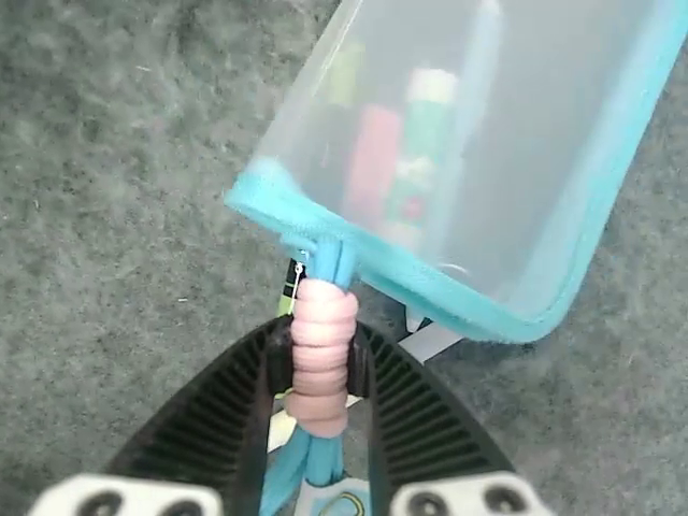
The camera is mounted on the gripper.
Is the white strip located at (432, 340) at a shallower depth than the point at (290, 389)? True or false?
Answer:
False.
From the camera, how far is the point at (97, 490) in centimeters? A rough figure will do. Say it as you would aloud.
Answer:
Seven centimetres.
